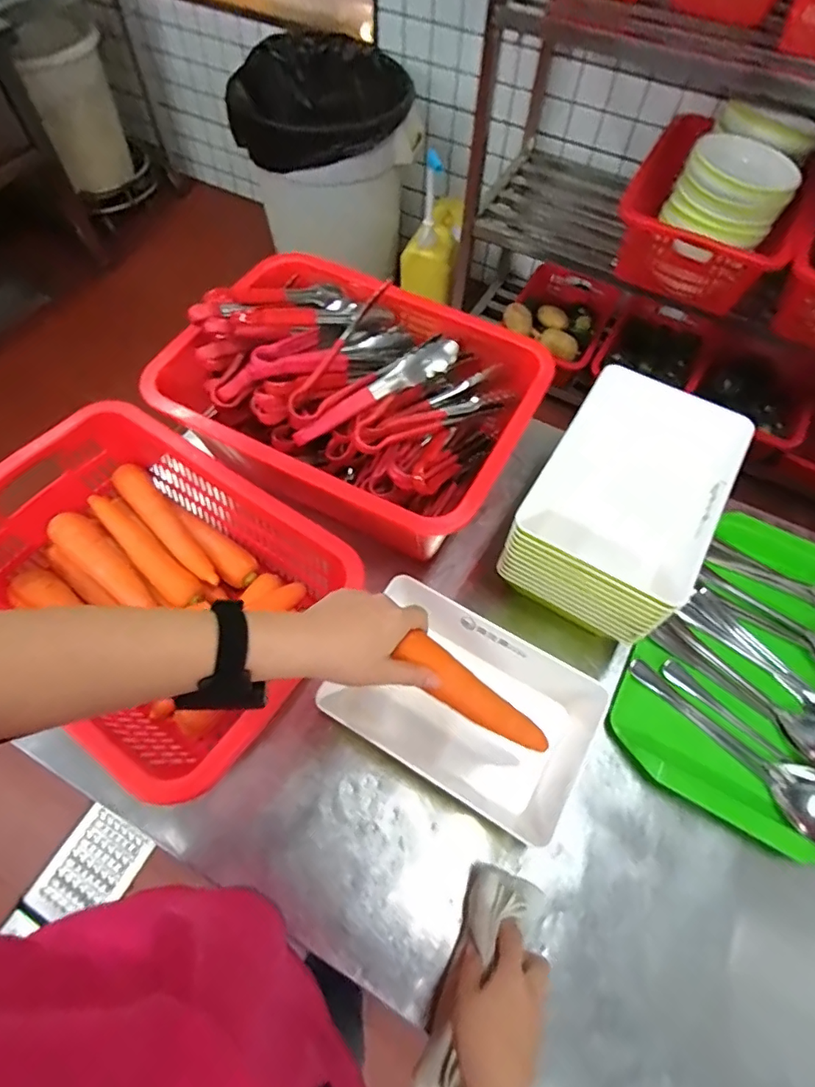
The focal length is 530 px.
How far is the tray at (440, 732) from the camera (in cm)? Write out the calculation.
Endpoints: (319, 687), (551, 838)
Physical size ≈ 33.3 cm
Size in pixels = √((551 − 319)² + (838 − 687)²) = 277 px
Depth = focal length × physical size ÷ size in pixels = 530 × 33.3 ÷ 277 = 63.7 cm
